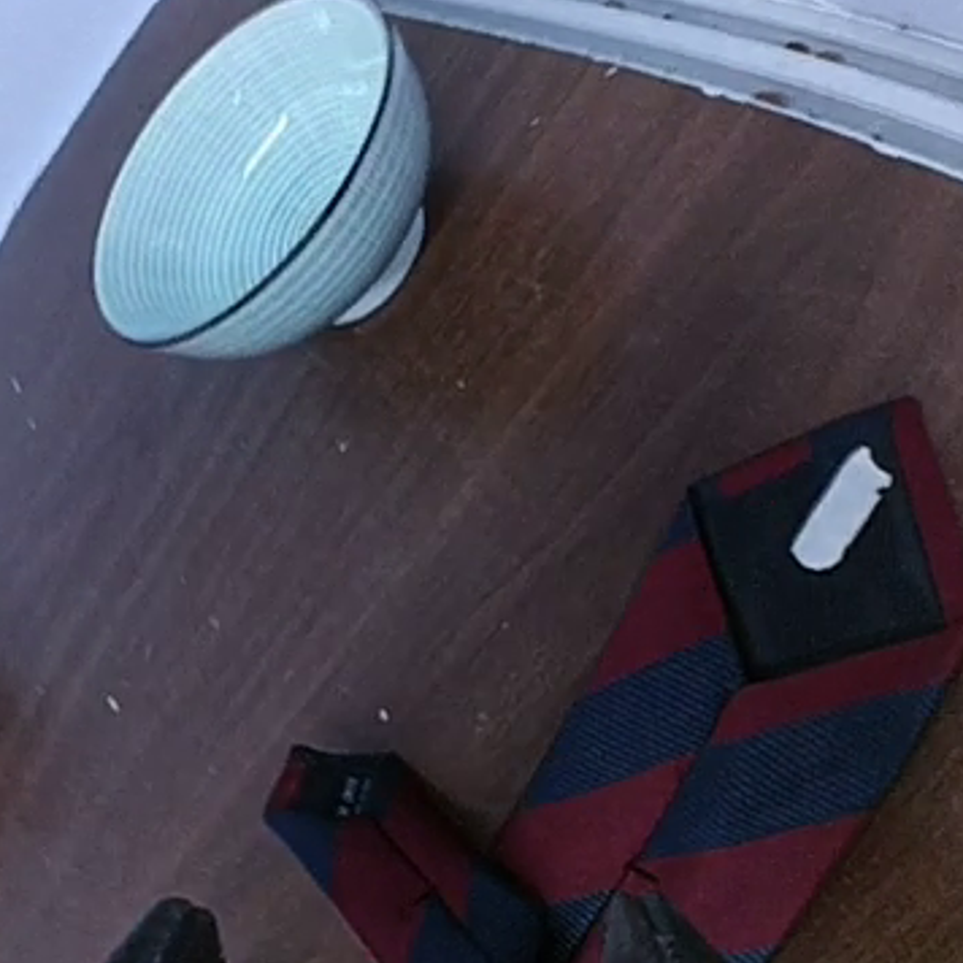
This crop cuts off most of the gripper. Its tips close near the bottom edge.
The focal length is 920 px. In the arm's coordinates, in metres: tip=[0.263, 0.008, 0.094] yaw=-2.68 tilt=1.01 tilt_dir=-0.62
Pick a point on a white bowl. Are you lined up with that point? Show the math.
White bowl: pixel (263, 225)
Where the gripper would land if lowered vertically: (685, 890)
Gap right in the image ≈ -0.104 m
Gap up in the image ≈ 0.196 m
Image right, in the arm's axes = (cos(yaw), sin(yaw)) = (cos(-2.68), sin(-2.68)) = (-0.895, -0.445)
Image up, in the arm's axes = (-sin(yaw), cos(yaw)) = (0.445, -0.895)
Move = gap right · image right + gap up · image up = -0.104 · (-0.895, -0.445) + 0.196 · (0.445, -0.895) = (0.180, -0.129) m
Target = tip + move = (0.263, 0.008) + (0.180, -0.129) = (0.443, -0.121) m
Distance to move = √(0.180² + (-0.129)²) = 0.221 m
Lined up (within 0.02 m)? 0.221 ≥ 0.02, so no
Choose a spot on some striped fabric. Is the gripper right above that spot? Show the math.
Striped fabric: pixel (701, 780)
Where the gripper would land if lowered vertically: (685, 890)
Gap right in the image ≈ 0.006 m
Gap up in the image ≈ 0.021 m
Image right, in the arm's axes = (cos(yaw), sin(yaw)) = (cos(-2.68), sin(-2.68)) = (-0.895, -0.445)
Image up, in the arm's axes = (-sin(yaw), cos(yaw)) = (0.445, -0.895)
Move = gap right · image right + gap up · image up = 0.006 · (-0.895, -0.445) + 0.021 · (0.445, -0.895) = (0.004, -0.021) m
Target = tip + move = (0.263, 0.008) + (0.004, -0.021) = (0.267, -0.013) m
Distance to move = √(0.004² + (-0.021)²) = 0.021 m
Lined up (within 0.02 m)? 0.021 ≥ 0.02, so no
